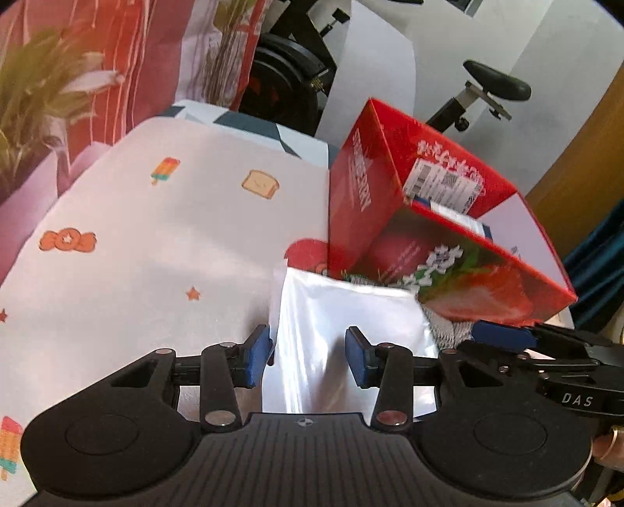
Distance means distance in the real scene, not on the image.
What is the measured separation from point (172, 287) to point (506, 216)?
487 millimetres

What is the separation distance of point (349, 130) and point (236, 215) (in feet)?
2.16

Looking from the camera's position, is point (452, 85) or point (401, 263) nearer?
point (401, 263)

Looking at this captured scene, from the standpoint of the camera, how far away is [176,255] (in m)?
0.24

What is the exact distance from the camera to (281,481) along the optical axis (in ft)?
0.14

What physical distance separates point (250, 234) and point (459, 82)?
46.12 inches

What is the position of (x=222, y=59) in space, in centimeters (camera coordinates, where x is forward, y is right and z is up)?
(48.0, -17.5, 42.5)

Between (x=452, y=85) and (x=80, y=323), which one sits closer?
(x=80, y=323)

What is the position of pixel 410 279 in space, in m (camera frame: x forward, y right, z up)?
(0.242, 0.091, -0.014)

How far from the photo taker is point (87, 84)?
0.598 ft

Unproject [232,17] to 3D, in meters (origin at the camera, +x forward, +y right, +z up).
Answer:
(0.401, -0.143, 0.476)

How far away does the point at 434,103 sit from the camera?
1.00m

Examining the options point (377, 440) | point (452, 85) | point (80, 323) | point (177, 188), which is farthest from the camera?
point (452, 85)

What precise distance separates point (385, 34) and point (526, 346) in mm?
968

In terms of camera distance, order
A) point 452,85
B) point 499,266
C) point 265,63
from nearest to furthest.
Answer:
point 499,266 → point 265,63 → point 452,85

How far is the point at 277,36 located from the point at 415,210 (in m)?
0.82

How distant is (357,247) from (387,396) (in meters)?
0.18

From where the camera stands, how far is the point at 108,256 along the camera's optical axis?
214 millimetres

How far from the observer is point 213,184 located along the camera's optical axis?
1.026 feet

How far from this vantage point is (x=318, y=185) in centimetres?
38.5

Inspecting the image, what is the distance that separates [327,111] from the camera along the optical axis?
76.4cm

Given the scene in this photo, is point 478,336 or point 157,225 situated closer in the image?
point 478,336

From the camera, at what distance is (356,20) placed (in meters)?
0.62
